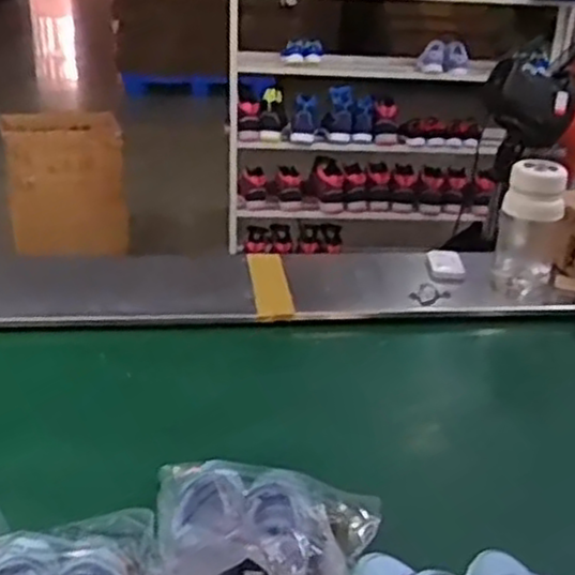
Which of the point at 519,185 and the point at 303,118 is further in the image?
the point at 303,118

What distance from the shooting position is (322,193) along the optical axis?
8.515 ft

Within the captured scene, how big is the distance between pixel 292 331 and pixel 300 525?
0.53 m

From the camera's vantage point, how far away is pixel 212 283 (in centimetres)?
131.4

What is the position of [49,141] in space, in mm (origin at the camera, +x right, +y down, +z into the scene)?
(-763, -467, 2596)

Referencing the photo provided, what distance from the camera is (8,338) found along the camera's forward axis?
112.7cm

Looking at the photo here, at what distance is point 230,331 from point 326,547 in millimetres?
535

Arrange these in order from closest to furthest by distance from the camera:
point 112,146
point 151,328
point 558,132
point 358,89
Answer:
point 151,328 < point 558,132 < point 358,89 < point 112,146

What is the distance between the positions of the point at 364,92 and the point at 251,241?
0.63 m

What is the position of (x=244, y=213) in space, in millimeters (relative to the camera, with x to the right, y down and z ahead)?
(-140, -242, 2631)

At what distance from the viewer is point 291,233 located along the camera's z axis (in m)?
2.68

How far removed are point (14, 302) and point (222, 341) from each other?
32.7cm

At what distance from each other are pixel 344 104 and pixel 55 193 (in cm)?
100.6

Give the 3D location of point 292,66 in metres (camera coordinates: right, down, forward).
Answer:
(0.016, -0.650, 2.373)

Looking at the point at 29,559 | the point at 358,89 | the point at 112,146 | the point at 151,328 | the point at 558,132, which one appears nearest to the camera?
the point at 29,559

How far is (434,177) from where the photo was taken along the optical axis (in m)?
2.55

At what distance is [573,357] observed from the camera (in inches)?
52.39

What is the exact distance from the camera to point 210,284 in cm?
131.1

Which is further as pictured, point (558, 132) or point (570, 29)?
point (570, 29)

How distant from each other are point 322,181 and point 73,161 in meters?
0.82

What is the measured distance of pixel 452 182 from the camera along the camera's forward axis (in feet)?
8.38

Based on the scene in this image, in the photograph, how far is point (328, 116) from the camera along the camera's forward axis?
96.27 inches

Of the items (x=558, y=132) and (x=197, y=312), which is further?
(x=558, y=132)
